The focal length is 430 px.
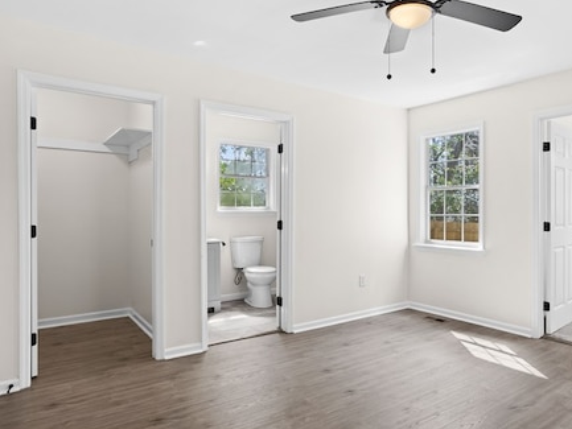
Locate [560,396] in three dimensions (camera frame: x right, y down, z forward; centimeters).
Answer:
(184, 122, 269)

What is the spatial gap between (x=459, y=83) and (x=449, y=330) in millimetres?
2519

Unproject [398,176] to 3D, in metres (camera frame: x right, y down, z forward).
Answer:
(1.42, -0.48, 5.26)

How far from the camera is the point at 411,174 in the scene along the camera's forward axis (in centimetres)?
530

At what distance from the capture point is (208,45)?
137 inches

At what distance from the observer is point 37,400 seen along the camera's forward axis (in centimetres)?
297

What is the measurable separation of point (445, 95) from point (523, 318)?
98.7 inches

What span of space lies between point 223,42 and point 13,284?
7.55ft

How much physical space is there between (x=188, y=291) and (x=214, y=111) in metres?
1.62

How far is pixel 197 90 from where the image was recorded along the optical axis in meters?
3.83

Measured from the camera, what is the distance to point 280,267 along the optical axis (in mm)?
4468

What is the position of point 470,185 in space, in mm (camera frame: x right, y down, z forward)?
(2108, -331, 4683)

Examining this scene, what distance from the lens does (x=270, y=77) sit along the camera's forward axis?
4196mm

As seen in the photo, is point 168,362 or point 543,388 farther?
point 168,362

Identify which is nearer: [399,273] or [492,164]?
[492,164]

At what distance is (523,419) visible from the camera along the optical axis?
7.94 ft

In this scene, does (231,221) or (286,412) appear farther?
(231,221)

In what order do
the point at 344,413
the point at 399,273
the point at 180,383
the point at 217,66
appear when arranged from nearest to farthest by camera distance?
the point at 344,413 < the point at 180,383 < the point at 217,66 < the point at 399,273

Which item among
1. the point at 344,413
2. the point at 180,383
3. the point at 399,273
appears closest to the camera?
the point at 344,413

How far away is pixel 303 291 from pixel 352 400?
1.75m

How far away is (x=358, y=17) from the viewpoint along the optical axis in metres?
2.88

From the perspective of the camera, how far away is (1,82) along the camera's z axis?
3.11m

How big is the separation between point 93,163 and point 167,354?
8.30 feet
